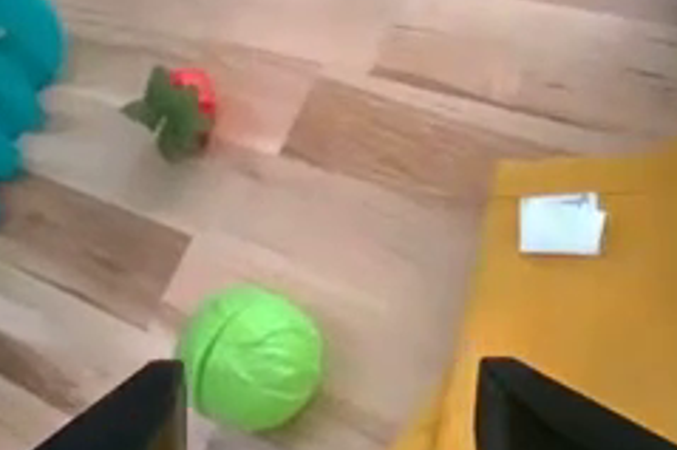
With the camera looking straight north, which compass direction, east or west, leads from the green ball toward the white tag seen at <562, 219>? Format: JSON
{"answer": "east"}

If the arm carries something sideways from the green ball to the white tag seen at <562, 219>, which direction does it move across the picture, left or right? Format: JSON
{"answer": "right"}

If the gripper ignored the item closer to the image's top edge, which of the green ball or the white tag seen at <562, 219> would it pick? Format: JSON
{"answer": "the green ball"}

